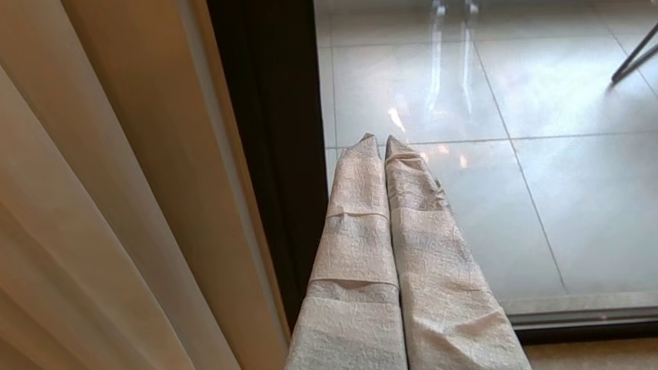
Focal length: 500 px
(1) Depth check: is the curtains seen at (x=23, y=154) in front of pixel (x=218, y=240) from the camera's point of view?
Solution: yes
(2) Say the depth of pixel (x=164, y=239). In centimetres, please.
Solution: 53.4 centimetres
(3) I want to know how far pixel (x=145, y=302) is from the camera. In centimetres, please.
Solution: 51.8 centimetres
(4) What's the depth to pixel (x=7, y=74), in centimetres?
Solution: 36.3 centimetres
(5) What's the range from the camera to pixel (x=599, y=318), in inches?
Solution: 43.0 inches
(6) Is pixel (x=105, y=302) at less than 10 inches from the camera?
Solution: no
